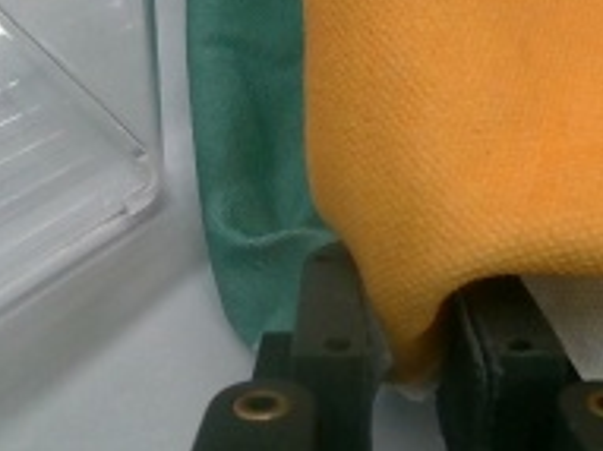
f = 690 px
Estimate the camera's range to the cloth at (550, 99). Measure in inches. Roughly is fine. Tell me briefly.
Looking through the camera, the cloth at (550, 99) is about 3in away.
pixel (345, 339) or pixel (168, 203) nearer to camera
Tell me briefly.
Measured from the camera, the closer of pixel (345, 339) and pixel (168, 203) is pixel (345, 339).
If you measured from the camera, would pixel (595, 238) or pixel (153, 250) be closer? Tell me briefly.
Out of pixel (595, 238) and pixel (153, 250), closest to the camera is pixel (595, 238).
What's the distance from my viewpoint to pixel (396, 29), in inches? Roughly is fine. Tell me briefly.
Seen from the camera, pixel (396, 29) lies at a depth of 3in.
What distance is pixel (484, 45) from the camera at, in inches? Roughly is fine. Tell me briefly.
The estimated depth of pixel (484, 45) from the camera is 3in.
